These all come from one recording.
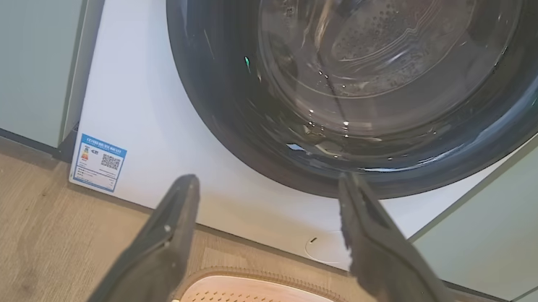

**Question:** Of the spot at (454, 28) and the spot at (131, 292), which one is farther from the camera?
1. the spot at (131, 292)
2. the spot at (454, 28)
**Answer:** 2.

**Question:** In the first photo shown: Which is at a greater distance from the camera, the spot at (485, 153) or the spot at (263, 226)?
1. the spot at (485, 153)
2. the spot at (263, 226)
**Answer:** 2.

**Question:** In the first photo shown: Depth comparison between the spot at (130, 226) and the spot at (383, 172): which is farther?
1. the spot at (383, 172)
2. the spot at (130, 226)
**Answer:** 2.

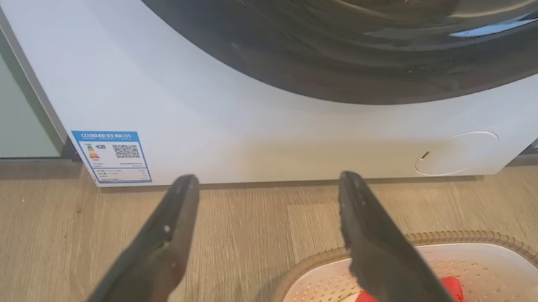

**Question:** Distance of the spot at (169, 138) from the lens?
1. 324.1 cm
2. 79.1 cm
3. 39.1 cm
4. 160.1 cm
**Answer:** 3.

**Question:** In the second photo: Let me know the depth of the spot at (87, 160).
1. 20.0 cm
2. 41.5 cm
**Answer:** 2.

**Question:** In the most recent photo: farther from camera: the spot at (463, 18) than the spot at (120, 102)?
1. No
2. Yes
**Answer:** 1.

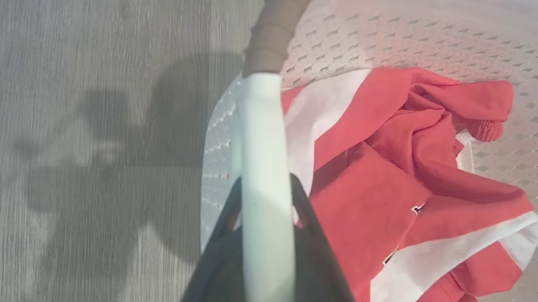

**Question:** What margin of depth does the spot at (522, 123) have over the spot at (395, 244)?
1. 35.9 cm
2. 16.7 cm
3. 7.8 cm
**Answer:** 3.

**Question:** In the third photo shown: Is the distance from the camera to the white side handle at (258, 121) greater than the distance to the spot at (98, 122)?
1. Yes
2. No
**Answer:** 2.

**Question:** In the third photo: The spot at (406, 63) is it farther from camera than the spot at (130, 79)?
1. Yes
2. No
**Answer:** 2.

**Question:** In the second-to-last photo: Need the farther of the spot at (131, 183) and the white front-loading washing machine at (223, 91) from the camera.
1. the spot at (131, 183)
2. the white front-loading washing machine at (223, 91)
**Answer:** 1.

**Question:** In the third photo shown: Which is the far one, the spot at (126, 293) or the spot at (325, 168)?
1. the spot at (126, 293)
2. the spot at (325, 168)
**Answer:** 1.

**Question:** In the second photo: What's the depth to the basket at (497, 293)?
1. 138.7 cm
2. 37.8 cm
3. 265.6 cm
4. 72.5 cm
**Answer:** 2.

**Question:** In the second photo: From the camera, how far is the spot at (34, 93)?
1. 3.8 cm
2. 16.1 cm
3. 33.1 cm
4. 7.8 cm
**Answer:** 3.

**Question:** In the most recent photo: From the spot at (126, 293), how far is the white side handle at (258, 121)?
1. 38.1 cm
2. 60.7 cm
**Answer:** 1.

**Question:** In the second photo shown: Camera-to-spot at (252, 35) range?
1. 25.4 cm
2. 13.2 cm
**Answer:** 1.

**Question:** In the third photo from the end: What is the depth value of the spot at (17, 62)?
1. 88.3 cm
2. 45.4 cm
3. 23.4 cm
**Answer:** 2.

